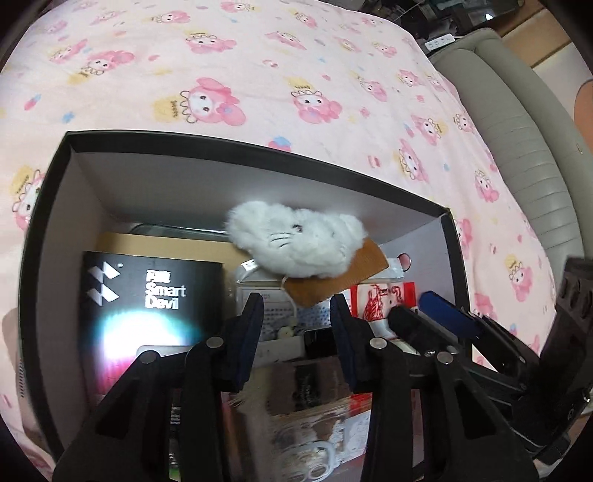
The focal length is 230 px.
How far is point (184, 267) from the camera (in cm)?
13.4
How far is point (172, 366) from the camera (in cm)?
6.4
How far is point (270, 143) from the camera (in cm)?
23.1
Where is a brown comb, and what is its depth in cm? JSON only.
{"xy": [369, 260], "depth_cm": 18.6}
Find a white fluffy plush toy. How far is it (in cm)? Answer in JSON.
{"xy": [295, 243], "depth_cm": 15.0}
